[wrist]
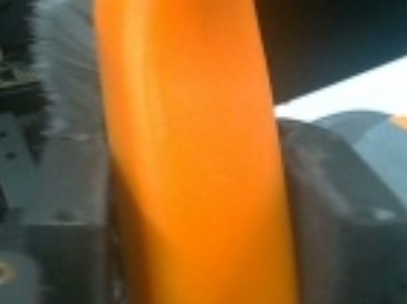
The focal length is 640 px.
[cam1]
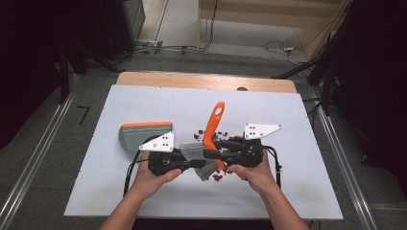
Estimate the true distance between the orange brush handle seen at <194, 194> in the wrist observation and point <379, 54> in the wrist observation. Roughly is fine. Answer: It comes to 1237mm.
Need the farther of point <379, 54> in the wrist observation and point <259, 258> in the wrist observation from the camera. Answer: Point <379, 54> in the wrist observation is more distant.
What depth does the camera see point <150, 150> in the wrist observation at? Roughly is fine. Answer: 84mm or so.
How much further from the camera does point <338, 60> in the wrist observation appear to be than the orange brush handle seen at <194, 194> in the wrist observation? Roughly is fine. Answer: That's about 1149mm.
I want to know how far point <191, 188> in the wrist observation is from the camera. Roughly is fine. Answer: 84mm, roughly.
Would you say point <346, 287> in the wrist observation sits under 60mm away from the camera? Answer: no
